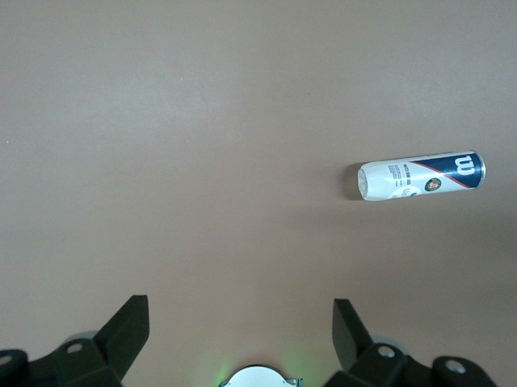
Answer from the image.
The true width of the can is 2.7 in.
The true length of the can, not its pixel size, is 8.8 in.
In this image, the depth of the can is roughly 22.2 in.
